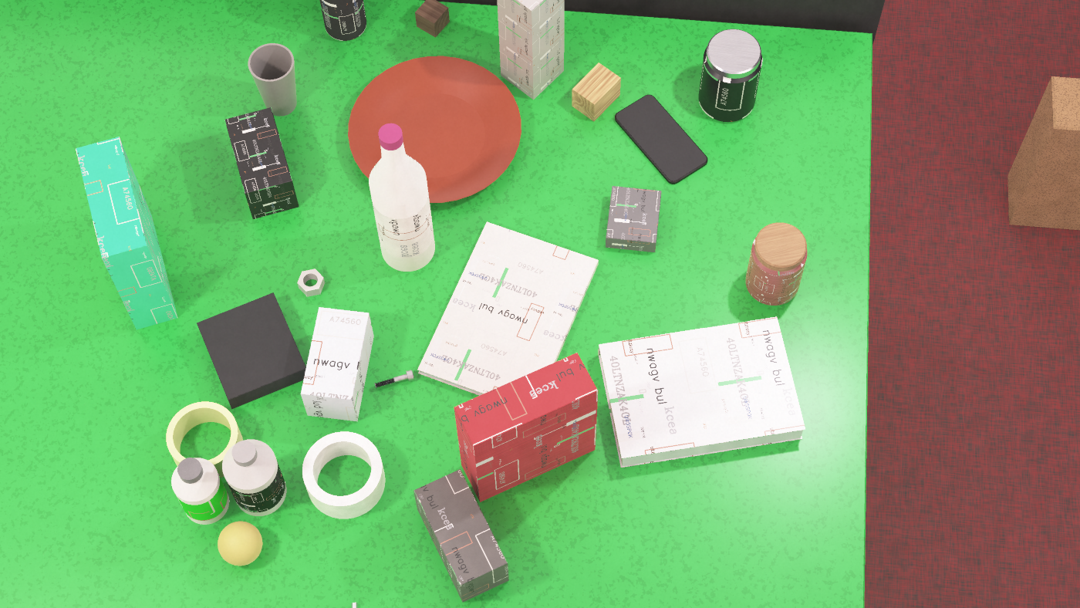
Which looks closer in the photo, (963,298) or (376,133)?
(376,133)

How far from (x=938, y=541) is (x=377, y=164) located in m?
1.422

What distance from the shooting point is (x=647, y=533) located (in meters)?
2.305

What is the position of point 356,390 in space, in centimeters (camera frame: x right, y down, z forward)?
(-24.3, 11.5, 233.8)

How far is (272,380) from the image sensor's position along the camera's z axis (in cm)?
237.3

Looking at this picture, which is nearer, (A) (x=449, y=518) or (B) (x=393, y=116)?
(A) (x=449, y=518)

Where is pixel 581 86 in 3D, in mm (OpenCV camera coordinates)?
(60, -315, 2564)

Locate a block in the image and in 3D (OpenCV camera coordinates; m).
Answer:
(596,92), at (0.082, -0.306, 2.559)

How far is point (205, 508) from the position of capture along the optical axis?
7.440 feet

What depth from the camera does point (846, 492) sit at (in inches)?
91.64

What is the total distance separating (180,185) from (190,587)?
23.73 inches

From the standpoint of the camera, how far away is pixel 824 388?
2.395 metres

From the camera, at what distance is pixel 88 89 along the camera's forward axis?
2.623 meters

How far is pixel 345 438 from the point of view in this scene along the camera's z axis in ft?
7.600

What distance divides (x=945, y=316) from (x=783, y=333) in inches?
41.73

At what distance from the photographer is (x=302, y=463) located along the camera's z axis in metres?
2.353

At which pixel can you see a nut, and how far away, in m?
(313,288), 2.451 m

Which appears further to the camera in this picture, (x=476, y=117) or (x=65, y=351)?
(x=476, y=117)

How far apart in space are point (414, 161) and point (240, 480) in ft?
1.536
